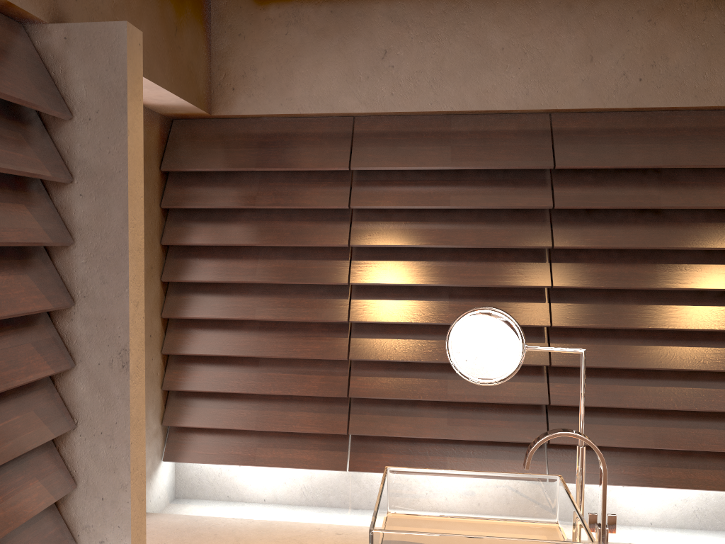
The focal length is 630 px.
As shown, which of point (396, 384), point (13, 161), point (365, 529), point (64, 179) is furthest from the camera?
point (396, 384)

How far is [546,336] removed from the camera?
10.1 feet

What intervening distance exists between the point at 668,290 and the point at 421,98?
1516mm

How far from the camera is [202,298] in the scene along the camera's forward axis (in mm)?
3271

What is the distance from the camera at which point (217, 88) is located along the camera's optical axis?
10.6 ft

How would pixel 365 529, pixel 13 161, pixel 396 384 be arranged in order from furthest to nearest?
1. pixel 396 384
2. pixel 365 529
3. pixel 13 161

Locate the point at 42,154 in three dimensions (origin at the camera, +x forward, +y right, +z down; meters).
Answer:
(1.82, -0.92, -0.34)

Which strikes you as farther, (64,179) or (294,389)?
(294,389)

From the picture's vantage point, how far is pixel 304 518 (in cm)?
323

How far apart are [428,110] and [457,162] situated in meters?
0.31

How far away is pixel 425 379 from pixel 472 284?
1.75ft

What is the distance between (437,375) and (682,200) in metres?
1.42

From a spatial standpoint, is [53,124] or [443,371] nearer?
[53,124]

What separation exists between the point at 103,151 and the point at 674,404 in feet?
8.80

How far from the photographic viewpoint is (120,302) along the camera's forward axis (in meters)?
1.92

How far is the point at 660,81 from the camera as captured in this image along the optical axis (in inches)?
117

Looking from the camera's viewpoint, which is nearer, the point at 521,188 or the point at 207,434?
the point at 521,188

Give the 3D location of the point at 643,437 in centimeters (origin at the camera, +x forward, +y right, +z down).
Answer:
(300, 134, 79)

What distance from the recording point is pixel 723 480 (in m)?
2.96

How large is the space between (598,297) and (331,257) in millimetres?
1325

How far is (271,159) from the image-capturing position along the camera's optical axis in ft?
10.4

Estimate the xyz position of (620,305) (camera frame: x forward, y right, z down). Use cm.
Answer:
(302, 124, 16)

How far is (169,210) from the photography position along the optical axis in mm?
3320
